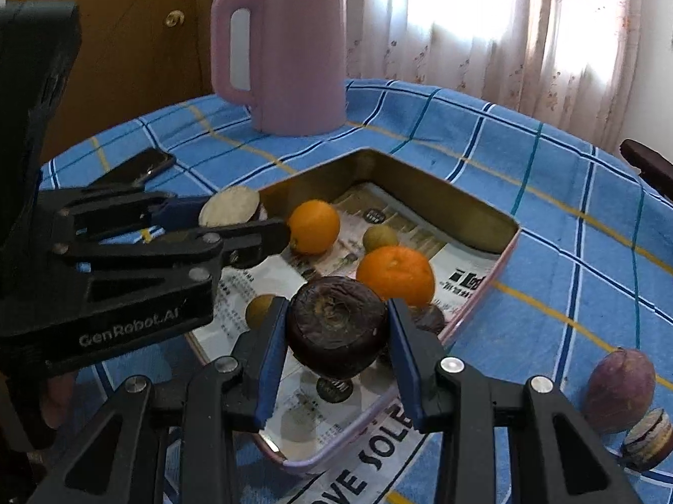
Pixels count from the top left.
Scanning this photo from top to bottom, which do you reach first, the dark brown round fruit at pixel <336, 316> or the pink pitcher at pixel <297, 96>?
The pink pitcher
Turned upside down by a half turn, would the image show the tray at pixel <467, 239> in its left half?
Yes
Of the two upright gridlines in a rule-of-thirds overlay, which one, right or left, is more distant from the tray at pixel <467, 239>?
Left
